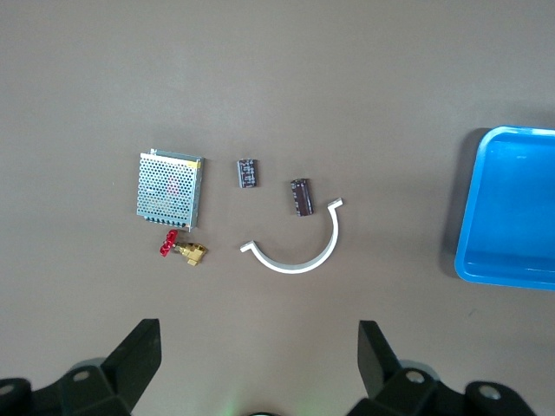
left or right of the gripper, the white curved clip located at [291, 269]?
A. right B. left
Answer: A.
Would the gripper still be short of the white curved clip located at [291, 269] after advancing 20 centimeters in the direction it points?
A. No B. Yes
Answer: B.
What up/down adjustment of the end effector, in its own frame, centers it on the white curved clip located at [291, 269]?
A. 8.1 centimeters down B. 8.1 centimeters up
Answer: A.
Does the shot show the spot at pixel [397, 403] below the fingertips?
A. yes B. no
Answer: A.
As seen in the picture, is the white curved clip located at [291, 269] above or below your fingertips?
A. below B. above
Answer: B.
